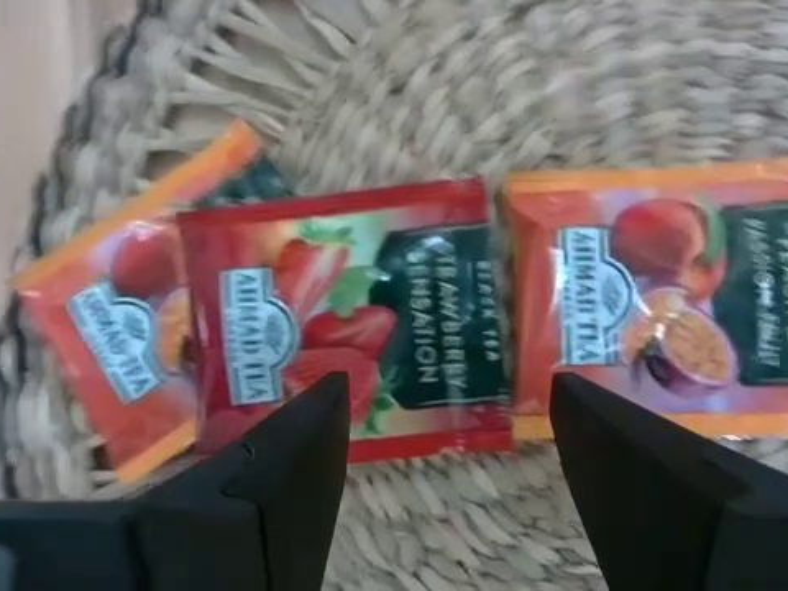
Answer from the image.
- the red strawberry sachet near (352,335) lateral side: left
- the orange peach sachet near (687,296) left or right of hand: right
- EE vertical move in image to aim at the orange peach sachet near (687,296): up
